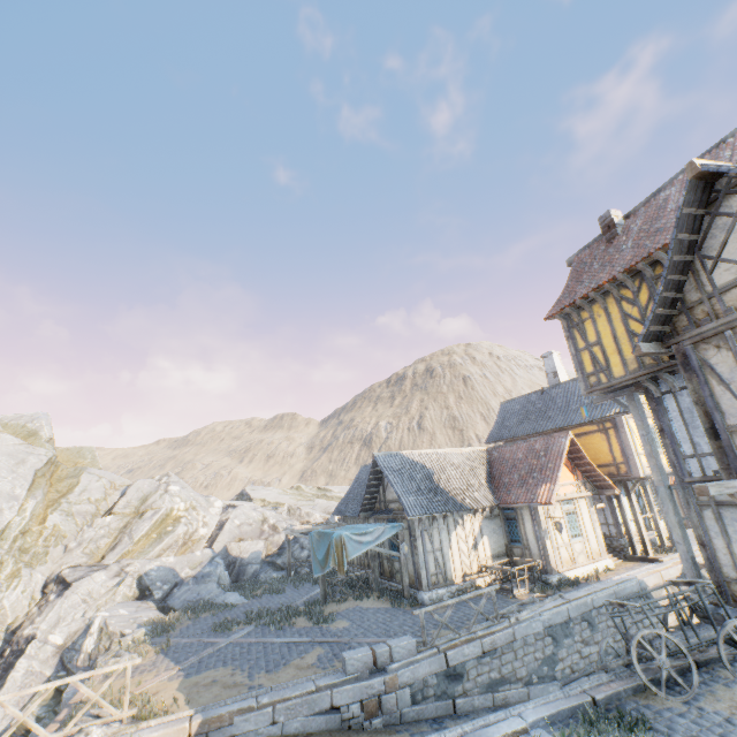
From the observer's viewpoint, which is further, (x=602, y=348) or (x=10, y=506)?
(x=10, y=506)

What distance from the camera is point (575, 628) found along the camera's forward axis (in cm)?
1312

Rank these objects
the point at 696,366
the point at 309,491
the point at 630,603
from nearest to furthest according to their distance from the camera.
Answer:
the point at 696,366 → the point at 630,603 → the point at 309,491

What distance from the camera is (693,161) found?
23.5 ft

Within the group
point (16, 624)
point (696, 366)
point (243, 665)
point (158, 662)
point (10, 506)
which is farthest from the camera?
point (10, 506)

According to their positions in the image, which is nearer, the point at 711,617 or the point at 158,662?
the point at 711,617

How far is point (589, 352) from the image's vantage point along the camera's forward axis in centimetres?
1227

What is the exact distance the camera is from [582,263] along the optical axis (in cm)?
1418

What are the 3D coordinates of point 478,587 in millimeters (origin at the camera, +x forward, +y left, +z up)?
(16172, -4826, -9627)

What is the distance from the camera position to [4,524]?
20.1m

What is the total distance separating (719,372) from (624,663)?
6826 mm

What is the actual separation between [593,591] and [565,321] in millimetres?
10332

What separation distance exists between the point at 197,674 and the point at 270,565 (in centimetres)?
1398

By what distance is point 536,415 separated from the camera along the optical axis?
2405 cm

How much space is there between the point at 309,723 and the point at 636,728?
6984mm

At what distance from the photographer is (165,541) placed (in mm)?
22641

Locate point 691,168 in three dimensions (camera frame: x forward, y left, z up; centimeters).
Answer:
(722, -633, 391)

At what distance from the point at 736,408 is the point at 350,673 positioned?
423 inches

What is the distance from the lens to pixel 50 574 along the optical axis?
20312mm

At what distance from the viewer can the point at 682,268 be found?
7.89 meters

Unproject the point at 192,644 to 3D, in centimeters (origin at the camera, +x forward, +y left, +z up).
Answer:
(1354, 645, -1013)

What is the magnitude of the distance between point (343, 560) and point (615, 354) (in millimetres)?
12312
